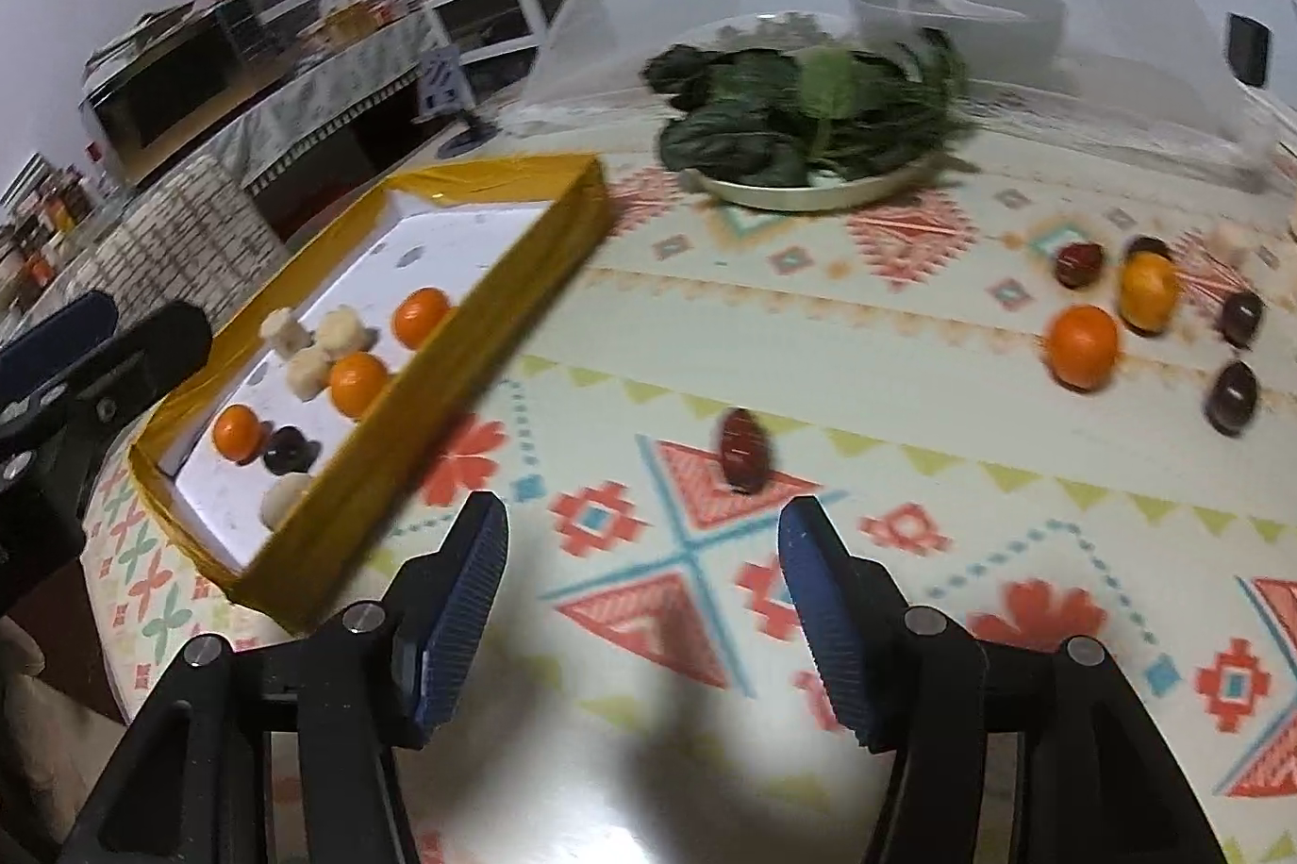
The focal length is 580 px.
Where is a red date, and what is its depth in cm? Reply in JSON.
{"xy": [745, 459], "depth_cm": 19.3}
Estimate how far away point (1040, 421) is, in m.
0.181
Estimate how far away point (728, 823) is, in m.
0.122
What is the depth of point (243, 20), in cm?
101.7
